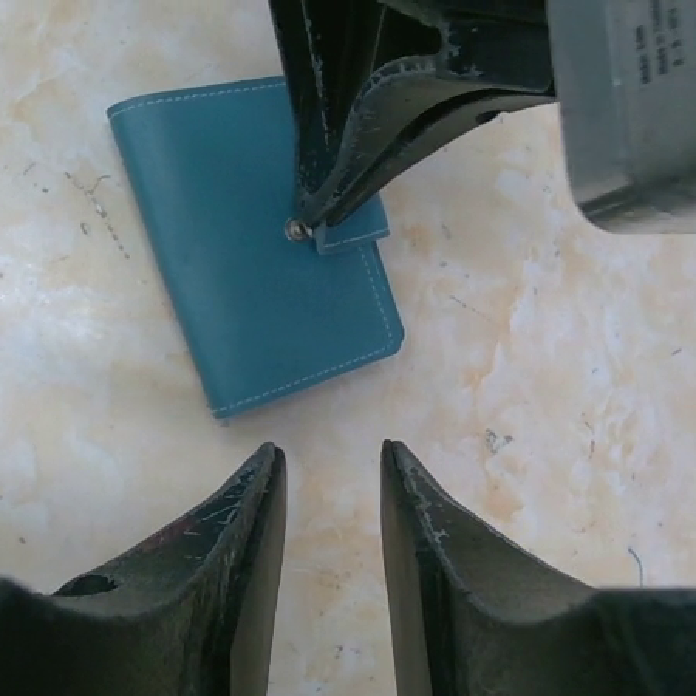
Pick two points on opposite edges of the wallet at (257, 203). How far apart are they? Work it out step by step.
Physical size ~ 10.3 cm
Edges: (215, 86), (322, 379)
Apparent size = sqrt((322 - 215)**2 + (379 - 86)**2) = 312 px
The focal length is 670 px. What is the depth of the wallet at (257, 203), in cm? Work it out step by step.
Distance = focal length * physical size / apparent size = 670 * 10.3 / 312 = 22.1 cm
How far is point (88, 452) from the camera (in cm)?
21.1
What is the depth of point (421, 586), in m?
0.085
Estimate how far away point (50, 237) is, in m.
0.209
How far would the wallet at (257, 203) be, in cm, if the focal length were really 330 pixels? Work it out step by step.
Distance = focal length * physical size / apparent size = 330 * 10.3 / 312 = 10.9 cm
